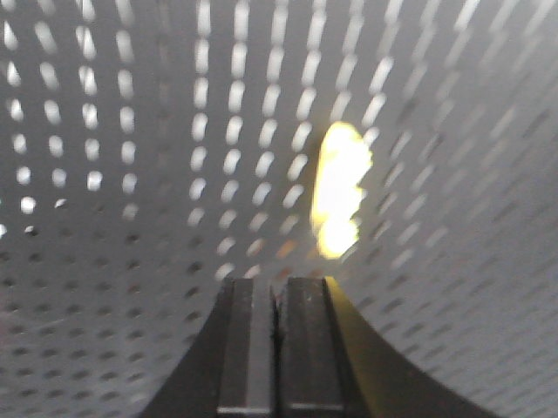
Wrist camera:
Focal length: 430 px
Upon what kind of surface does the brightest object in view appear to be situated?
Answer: A grey perforated surface
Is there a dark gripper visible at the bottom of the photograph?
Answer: Yes, a dark gripper is visible at the bottom.
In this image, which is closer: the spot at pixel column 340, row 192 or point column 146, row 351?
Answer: the spot at pixel column 340, row 192
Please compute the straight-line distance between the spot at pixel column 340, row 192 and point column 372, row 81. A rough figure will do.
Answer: 5 centimeters
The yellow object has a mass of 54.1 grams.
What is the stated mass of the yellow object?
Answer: 54.1 grams
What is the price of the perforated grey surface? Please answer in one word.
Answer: Unknown
